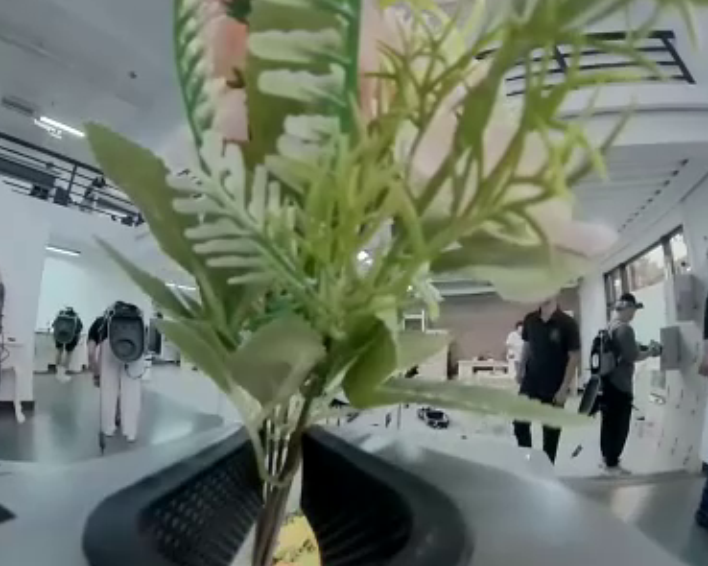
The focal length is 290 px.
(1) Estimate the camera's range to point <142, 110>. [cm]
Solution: 422.2 cm or so.
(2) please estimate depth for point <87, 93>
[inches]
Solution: Looks like 131.8 in.
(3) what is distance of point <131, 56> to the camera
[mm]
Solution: It's about 3159 mm away.
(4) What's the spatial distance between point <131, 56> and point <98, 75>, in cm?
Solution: Somewhere around 80.9 cm.
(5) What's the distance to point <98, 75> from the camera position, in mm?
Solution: The depth is 3181 mm.
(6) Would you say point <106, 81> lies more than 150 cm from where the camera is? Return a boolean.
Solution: true
